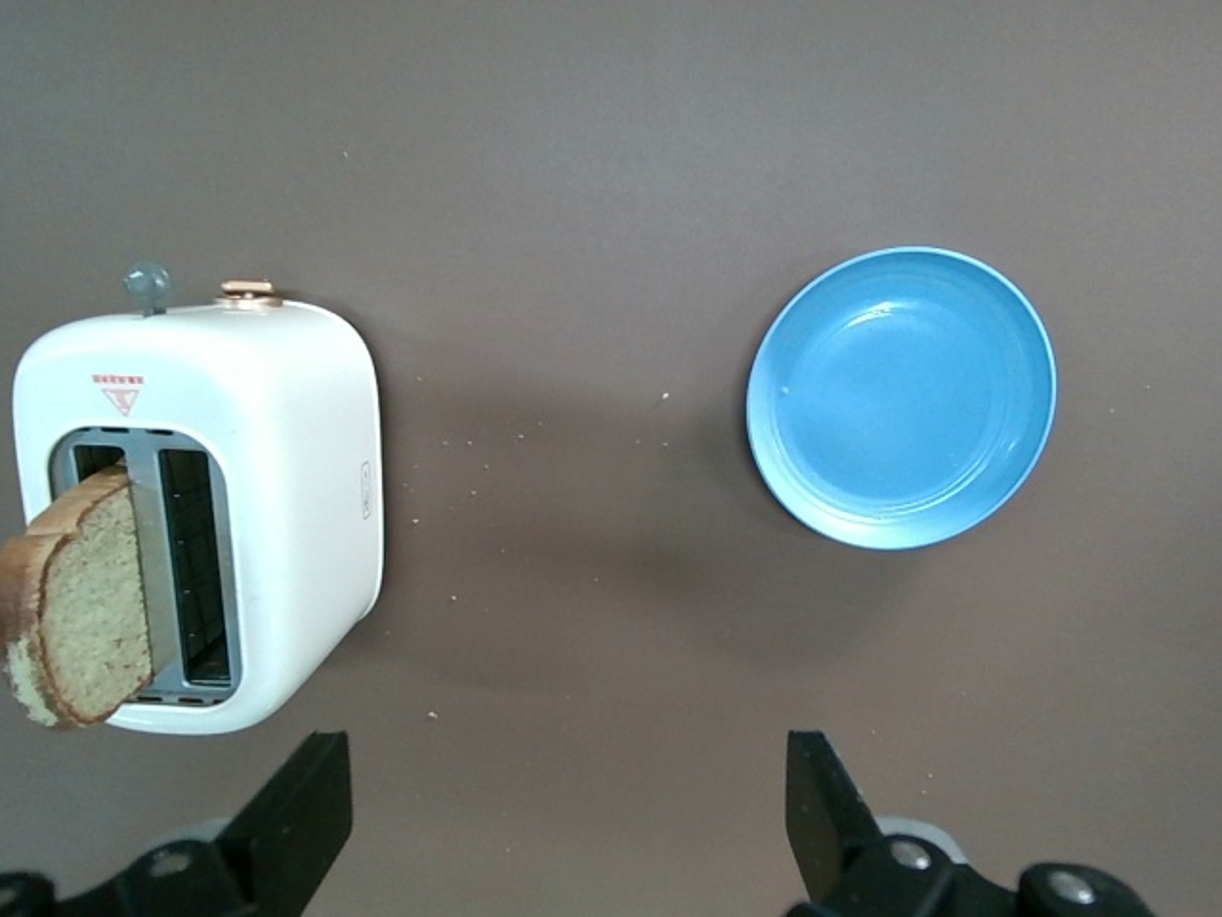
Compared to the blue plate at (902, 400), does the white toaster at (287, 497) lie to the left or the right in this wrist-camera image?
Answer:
Left.
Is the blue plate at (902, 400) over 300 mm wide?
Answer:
No.
